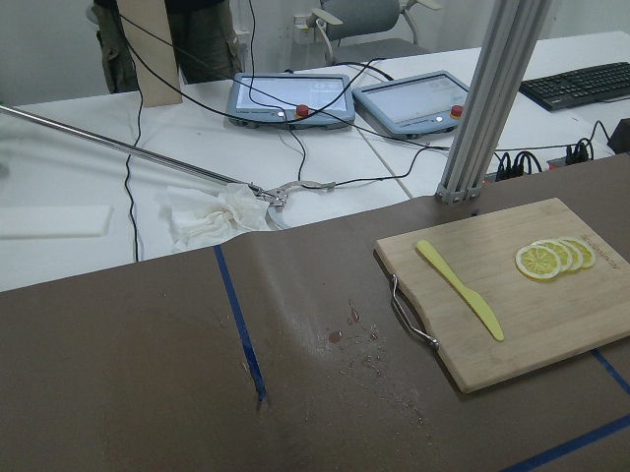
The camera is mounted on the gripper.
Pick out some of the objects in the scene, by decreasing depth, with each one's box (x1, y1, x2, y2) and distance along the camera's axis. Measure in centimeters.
black keyboard: [520, 62, 630, 111]; 128.8 cm
tablet device: [353, 71, 468, 139]; 111.0 cm
tablet device: [226, 73, 355, 129]; 109.3 cm
white crumpled tissue: [167, 184, 271, 252]; 81.7 cm
lemon slice: [558, 236, 597, 268]; 64.6 cm
lemon slice: [556, 238, 584, 271]; 64.1 cm
lemon slice: [532, 239, 573, 271]; 63.2 cm
lemon slice: [516, 245, 562, 280]; 63.0 cm
yellow knife: [416, 240, 504, 341]; 58.3 cm
wooden cutting board: [376, 199, 630, 392]; 57.4 cm

